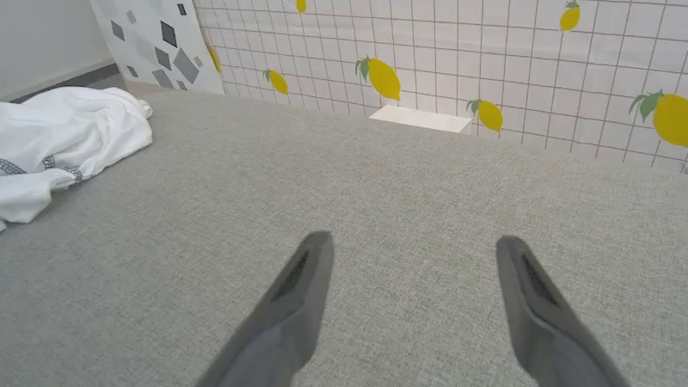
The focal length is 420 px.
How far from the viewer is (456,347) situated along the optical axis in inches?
6.97

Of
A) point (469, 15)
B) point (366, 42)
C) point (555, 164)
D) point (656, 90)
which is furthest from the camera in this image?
point (366, 42)

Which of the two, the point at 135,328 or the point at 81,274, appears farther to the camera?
the point at 81,274

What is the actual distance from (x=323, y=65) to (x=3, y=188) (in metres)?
0.830

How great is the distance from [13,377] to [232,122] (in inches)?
11.26

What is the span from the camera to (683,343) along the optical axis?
0.522 feet

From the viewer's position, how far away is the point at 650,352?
15.9cm

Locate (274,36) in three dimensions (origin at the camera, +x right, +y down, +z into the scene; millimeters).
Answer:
(-168, -392, 1101)

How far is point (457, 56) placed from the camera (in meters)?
0.834

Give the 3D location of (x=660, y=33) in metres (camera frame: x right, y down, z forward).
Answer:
(0.495, -0.253, 0.608)

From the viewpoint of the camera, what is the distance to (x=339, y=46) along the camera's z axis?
0.999m

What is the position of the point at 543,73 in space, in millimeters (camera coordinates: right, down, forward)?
(368, -223, 750)

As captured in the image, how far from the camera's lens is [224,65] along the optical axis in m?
1.276

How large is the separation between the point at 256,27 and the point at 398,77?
416 millimetres

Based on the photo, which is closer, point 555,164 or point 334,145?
point 555,164

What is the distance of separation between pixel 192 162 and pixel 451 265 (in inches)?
9.51

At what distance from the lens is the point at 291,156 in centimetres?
35.5

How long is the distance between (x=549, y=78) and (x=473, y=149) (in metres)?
0.533

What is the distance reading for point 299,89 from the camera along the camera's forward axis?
1151mm

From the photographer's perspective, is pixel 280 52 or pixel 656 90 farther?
pixel 280 52

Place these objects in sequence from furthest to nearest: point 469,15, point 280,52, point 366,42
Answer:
point 280,52 → point 366,42 → point 469,15

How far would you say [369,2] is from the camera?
2.933 feet

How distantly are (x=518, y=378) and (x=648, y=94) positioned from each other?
710 mm
